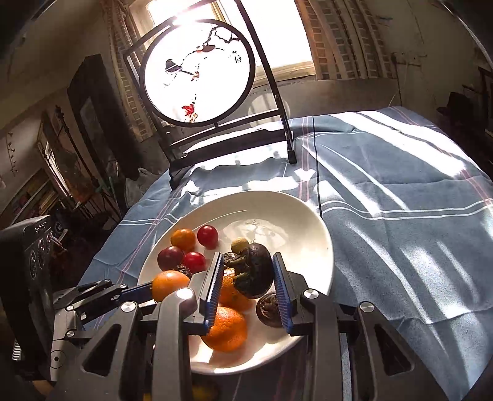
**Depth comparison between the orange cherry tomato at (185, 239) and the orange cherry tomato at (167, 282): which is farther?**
the orange cherry tomato at (185, 239)

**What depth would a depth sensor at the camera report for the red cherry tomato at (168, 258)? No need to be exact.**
9 in

